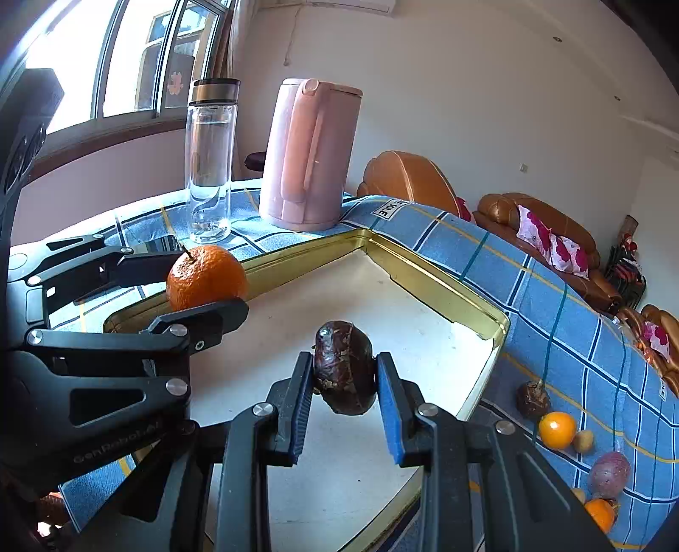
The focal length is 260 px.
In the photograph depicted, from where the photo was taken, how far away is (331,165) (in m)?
0.339

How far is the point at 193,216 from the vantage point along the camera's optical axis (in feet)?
0.975

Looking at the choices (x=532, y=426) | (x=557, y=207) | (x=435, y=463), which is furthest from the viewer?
(x=557, y=207)

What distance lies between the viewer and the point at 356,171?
7.419 ft

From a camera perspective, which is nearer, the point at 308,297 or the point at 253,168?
the point at 308,297

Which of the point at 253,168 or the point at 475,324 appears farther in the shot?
the point at 253,168

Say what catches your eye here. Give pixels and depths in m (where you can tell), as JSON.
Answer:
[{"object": "purple fruit", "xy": [609, 474]}, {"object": "dark fruit", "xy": [344, 373], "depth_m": 0.103}]

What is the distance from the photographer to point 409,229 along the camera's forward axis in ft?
1.230

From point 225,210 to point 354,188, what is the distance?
2.243m

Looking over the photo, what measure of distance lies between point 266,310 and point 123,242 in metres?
0.256

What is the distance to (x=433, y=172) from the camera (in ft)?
3.929

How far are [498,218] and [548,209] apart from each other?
81.6 centimetres

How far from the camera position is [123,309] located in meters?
0.132

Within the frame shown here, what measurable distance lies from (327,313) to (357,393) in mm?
141

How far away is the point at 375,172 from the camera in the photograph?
1.635m

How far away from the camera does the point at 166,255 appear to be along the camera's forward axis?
4.93 inches

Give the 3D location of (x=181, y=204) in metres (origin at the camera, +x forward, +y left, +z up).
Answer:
(0.342, 0.257, 0.142)

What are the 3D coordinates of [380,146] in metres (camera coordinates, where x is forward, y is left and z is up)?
(2.102, -0.347, 1.334)
